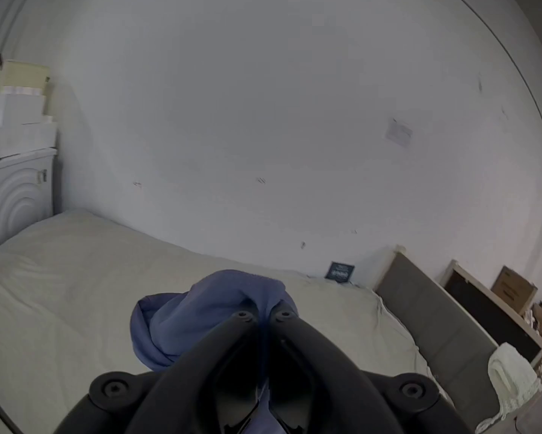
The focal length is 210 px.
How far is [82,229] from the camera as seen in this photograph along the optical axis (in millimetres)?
820

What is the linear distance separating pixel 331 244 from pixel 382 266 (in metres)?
0.43

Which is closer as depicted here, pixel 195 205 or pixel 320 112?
pixel 320 112

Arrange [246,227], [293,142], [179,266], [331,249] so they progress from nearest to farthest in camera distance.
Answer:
1. [179,266]
2. [293,142]
3. [246,227]
4. [331,249]

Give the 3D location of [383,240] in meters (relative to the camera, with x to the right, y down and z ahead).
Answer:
(0.713, 0.156, 1.242)

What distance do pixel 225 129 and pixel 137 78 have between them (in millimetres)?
581

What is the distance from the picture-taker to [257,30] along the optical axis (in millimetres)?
795

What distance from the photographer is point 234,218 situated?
3.639 feet

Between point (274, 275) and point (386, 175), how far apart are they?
850mm

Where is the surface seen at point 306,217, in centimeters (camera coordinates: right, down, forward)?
(19.2, 0.3, 114.4)

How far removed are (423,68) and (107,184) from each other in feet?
6.70

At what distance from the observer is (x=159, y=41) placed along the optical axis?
29.86 inches

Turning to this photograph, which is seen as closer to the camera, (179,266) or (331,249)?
(179,266)

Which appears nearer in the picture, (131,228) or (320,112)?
(320,112)

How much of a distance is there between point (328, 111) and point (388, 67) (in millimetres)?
493

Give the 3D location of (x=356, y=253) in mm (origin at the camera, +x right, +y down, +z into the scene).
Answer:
(529, 227, 1251)

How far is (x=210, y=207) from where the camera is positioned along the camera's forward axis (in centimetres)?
108.1

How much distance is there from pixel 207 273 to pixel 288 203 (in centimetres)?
53.9

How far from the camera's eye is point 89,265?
65.2cm

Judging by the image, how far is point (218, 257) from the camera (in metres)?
1.14

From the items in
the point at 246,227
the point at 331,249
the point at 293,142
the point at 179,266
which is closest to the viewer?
the point at 179,266

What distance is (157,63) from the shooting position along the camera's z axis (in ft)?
2.64

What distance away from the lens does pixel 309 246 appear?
1203 millimetres
